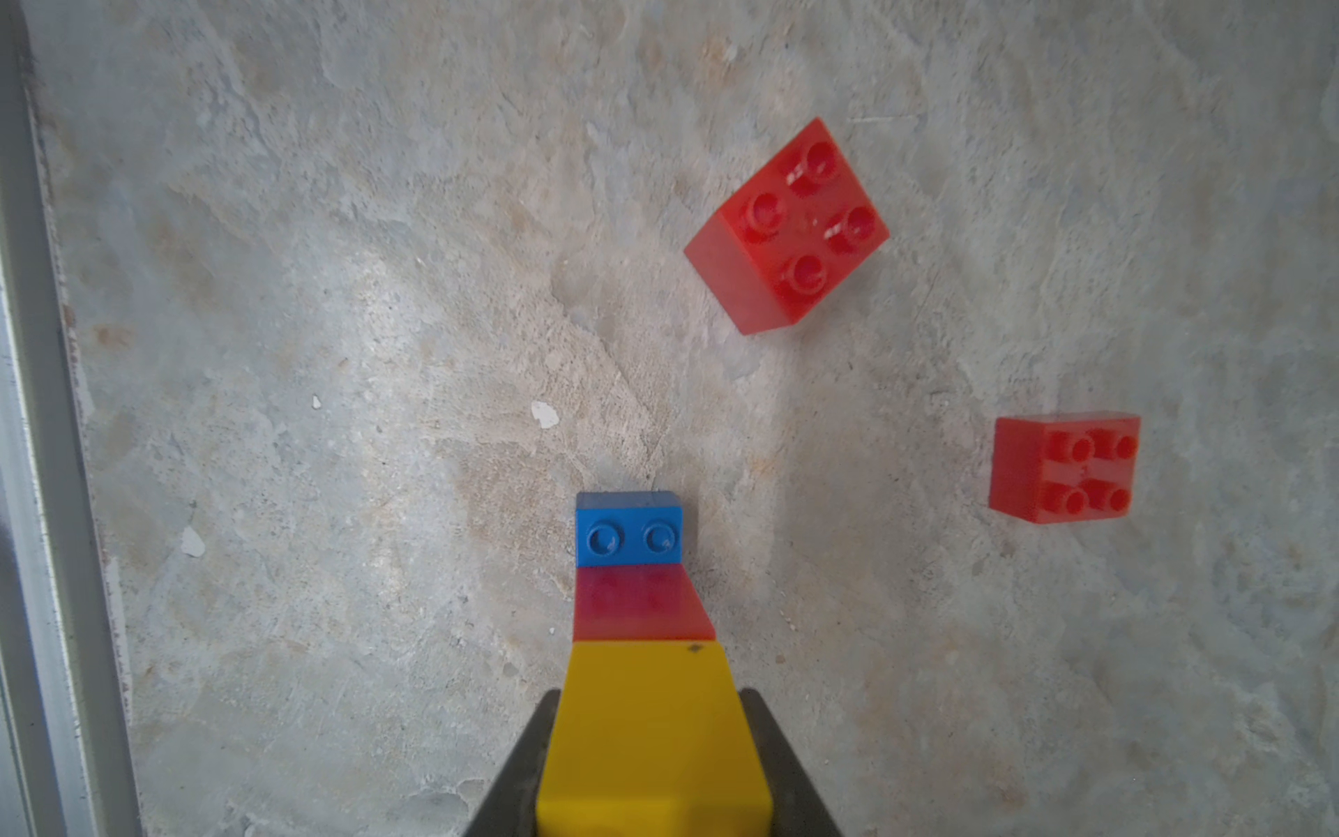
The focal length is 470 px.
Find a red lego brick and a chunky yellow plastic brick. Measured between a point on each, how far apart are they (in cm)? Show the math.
Red lego brick: pixel (797, 228), depth ≈ 9.9 cm
Chunky yellow plastic brick: pixel (671, 722), depth ≈ 7.6 cm
Difference across the image ≈ 8.8 cm
Depth difference = 9.9 - 7.6 = 2.3 cm
Distance = sqrt(difference across the image^2 + depth difference^2) = sqrt(8.8^2 + 2.3^2) = 9.1 cm
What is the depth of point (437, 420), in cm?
13.4
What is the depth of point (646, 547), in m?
0.130
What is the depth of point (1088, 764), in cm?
18.3
